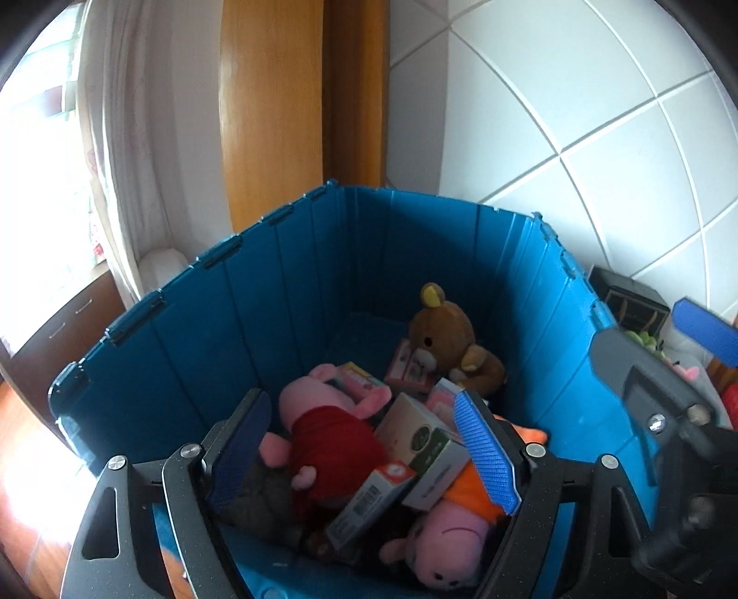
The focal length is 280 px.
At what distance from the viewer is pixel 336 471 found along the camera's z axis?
220 mm

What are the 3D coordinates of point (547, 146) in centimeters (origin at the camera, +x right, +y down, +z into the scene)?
(44.2, -40.4, 48.8)

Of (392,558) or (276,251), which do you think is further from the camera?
(276,251)

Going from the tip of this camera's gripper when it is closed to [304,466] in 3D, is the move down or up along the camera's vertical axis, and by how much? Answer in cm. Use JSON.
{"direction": "down", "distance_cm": 10.1}

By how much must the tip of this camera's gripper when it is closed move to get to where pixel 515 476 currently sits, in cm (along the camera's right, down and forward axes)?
(4.3, 1.1, -6.7)

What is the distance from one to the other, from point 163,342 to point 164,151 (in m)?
1.159

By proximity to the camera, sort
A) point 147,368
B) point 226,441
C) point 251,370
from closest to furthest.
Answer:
point 226,441 < point 147,368 < point 251,370

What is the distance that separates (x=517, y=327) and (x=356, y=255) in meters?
0.349

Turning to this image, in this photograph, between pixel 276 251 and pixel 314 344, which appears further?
pixel 314 344

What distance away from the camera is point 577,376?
0.667ft

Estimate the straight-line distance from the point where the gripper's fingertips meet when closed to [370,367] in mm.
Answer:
407

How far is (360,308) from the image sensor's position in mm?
659

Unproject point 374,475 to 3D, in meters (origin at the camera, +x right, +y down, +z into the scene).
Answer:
(0.009, 0.131, 0.206)

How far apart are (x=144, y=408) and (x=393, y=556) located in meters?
0.263

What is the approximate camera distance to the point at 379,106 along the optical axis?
1.600ft

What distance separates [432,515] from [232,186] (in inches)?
32.07

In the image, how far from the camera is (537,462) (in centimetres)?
6.4

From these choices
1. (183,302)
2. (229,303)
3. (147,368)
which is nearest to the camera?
(147,368)

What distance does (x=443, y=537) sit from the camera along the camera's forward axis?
175mm

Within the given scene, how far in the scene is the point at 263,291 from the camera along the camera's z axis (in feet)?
1.112

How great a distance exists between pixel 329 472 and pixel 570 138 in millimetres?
805

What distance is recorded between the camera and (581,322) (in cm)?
21.6

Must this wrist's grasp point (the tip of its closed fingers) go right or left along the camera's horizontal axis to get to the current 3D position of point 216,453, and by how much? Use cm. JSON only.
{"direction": "left", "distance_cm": 4.4}

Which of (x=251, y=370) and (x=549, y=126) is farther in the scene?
(x=549, y=126)

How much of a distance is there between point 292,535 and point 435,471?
7.65 inches

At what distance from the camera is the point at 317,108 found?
0.484 m

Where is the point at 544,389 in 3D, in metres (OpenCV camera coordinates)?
(0.201, 0.083, 0.262)
